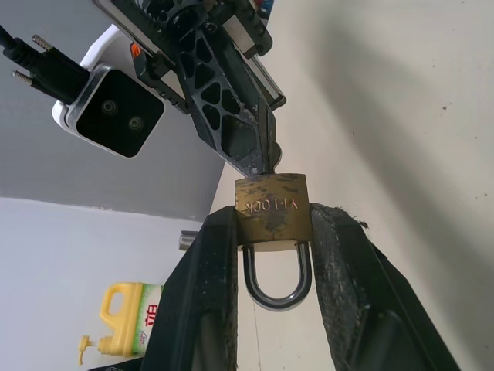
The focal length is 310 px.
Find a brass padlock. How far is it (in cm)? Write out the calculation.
Position in the image: (272, 201)
Edges: (269, 174), (281, 310)
Apparent size = √((281 − 269)² + (310 − 174)²) = 137 px
Actual size ≈ 4.4 cm
Distance from the camera = focal length × actual size / apparent size = 310 × 4.4 / 137 = 10.0 cm
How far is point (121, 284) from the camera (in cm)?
56.8
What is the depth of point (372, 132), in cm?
20.2
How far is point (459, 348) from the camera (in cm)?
12.7
